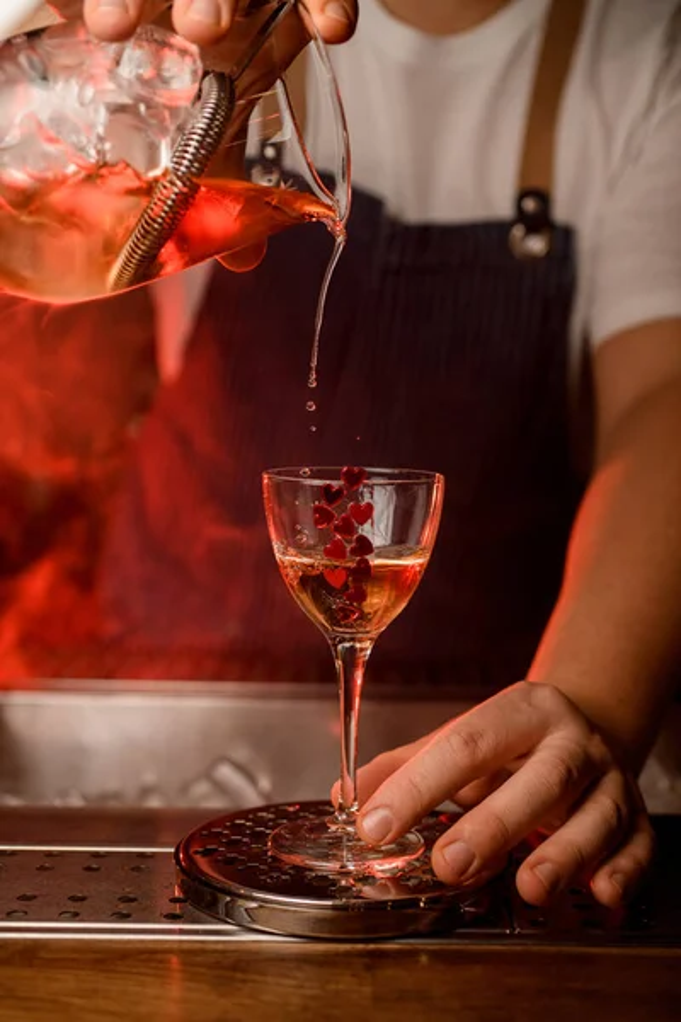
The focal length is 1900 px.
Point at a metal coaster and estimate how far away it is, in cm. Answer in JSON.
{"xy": [309, 895], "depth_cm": 67.7}
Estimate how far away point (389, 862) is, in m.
0.715
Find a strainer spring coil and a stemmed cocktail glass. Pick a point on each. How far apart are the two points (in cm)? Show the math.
Strainer spring coil: pixel (176, 184), depth ≈ 69.7 cm
Stemmed cocktail glass: pixel (349, 603), depth ≈ 73.3 cm
Gap across the image ≈ 16.8 cm
Depth gap = 73.3 − 69.7 = 3.6 cm
Distance = √(gap across the image² + depth gap²) = √(16.8² + 3.6²) = 17.2 cm
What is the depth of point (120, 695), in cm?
102.1
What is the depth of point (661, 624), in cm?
90.8
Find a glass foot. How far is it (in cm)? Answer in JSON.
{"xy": [341, 849], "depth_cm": 72.5}
